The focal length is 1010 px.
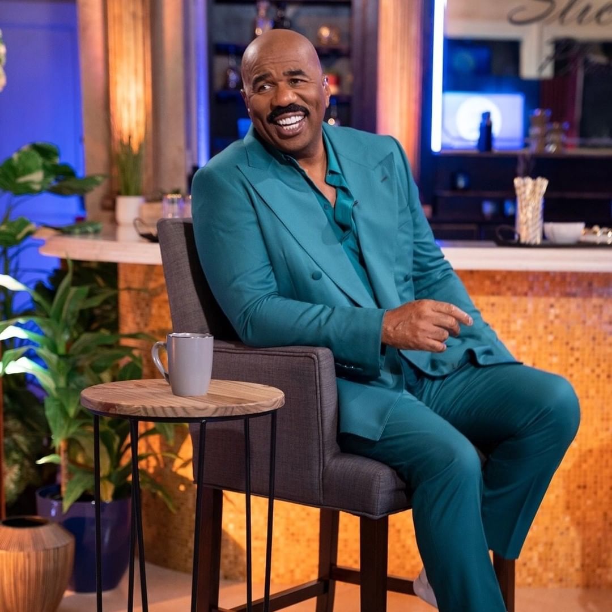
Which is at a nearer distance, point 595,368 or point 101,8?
point 595,368

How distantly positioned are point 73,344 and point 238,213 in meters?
1.09

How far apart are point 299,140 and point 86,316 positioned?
6.37 ft

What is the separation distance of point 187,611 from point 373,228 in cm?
133

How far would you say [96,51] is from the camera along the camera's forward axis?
6.57m

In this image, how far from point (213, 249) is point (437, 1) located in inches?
236

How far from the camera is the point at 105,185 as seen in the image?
671 centimetres

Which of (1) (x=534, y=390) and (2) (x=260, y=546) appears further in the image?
(2) (x=260, y=546)

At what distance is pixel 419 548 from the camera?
196cm

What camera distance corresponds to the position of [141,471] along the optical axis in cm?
318

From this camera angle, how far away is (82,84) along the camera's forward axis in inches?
262

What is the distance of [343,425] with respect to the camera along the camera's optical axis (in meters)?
2.06

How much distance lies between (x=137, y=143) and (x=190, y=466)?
12.1ft

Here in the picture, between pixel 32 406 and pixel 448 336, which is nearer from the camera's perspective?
pixel 448 336

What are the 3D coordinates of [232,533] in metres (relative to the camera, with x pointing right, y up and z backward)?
(-0.23, -0.72, -3.17)

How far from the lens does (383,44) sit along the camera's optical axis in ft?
22.9

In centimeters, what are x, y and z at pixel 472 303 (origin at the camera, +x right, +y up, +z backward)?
(40, 1, -240)

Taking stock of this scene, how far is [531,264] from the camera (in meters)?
2.81

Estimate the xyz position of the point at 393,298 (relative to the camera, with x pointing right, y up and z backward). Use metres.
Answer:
(0.20, 0.02, -2.26)

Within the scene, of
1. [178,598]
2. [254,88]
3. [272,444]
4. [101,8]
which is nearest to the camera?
[272,444]

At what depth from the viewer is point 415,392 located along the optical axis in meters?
2.28

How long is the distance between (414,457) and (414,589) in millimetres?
485

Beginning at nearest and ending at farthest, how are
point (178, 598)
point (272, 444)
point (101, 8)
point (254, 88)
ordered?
point (272, 444) → point (254, 88) → point (178, 598) → point (101, 8)
